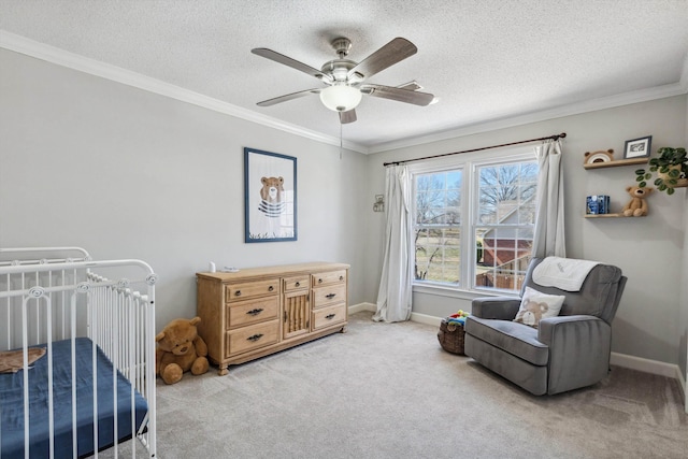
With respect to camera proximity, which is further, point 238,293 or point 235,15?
point 238,293

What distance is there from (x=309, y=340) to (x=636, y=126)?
3749mm

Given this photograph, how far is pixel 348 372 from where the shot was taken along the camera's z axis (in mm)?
2867

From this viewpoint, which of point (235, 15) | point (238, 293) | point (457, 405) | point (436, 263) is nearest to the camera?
point (235, 15)

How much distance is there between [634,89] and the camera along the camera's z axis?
2.88m

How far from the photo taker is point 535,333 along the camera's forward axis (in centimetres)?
263

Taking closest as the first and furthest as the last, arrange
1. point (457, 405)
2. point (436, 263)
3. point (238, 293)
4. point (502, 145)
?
point (457, 405)
point (238, 293)
point (502, 145)
point (436, 263)

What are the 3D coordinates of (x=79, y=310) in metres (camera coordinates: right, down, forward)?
(-1.98, 0.60, 2.46)

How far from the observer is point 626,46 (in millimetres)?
2199

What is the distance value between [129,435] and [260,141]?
2912 mm

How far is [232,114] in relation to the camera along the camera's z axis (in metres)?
3.36

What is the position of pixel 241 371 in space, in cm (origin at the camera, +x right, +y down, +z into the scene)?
(-90, 125, 288)

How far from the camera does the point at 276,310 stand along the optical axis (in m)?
3.22

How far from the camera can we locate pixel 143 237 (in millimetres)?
2773

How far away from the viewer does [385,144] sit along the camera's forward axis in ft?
15.7

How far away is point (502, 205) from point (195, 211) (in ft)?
11.0

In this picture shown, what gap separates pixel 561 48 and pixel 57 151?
3.60m

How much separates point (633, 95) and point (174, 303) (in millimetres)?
4521

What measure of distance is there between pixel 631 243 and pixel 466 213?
1.59 meters

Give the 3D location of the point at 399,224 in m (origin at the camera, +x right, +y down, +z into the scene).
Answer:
(0.76, -0.07, 4.50)

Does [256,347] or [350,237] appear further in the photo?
[350,237]

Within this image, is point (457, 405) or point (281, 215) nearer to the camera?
point (457, 405)

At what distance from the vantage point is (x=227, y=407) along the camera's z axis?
90.0 inches
